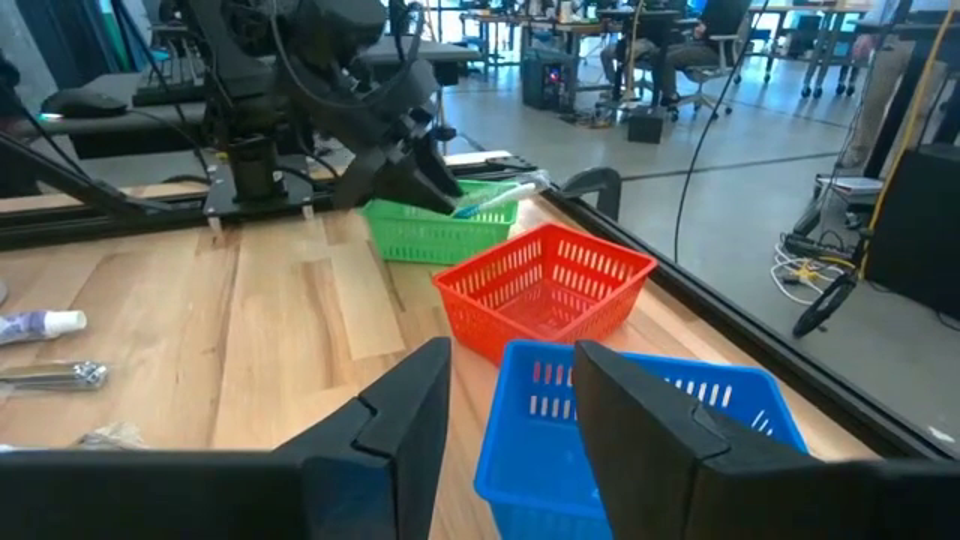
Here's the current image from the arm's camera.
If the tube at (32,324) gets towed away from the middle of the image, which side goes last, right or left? Right
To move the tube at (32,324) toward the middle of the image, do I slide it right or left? Right
